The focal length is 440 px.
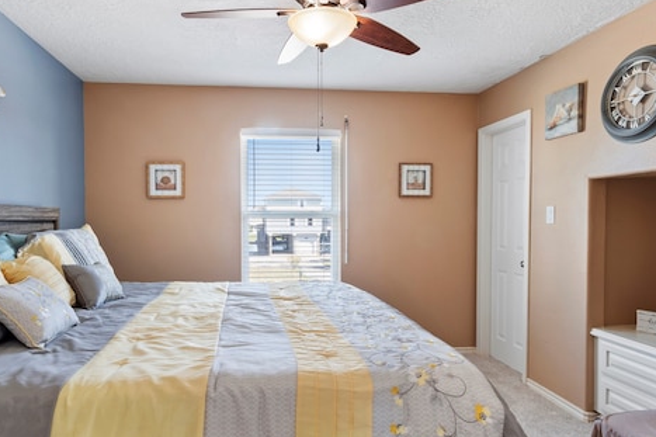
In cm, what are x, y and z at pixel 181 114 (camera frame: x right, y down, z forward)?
(-124, -88, 366)

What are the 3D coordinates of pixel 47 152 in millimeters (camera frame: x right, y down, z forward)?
(-1929, -453, 2892)

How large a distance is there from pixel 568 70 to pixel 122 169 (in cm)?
337

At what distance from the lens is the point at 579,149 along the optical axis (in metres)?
2.90

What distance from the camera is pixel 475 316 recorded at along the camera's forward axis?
4063mm

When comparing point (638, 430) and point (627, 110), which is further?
point (627, 110)

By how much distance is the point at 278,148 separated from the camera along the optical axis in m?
3.87

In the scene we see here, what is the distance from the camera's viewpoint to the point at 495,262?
12.8 feet

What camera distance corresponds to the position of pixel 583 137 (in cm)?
287

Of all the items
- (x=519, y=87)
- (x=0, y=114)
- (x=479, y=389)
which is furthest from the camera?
(x=519, y=87)

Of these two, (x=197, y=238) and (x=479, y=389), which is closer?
(x=479, y=389)

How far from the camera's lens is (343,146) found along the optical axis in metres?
3.90

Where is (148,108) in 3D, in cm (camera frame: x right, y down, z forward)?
(-151, -92, 361)

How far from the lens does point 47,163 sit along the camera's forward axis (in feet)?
9.48

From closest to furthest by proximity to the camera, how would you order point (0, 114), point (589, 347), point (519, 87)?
point (0, 114) → point (589, 347) → point (519, 87)

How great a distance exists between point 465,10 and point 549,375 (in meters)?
2.44

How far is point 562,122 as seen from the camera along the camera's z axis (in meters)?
3.02

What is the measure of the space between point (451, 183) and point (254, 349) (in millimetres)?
2992

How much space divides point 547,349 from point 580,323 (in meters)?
0.39

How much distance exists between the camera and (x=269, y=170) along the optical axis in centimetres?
387

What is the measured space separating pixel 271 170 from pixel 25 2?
2086 millimetres

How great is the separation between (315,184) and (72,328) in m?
2.53

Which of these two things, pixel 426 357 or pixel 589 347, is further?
pixel 589 347
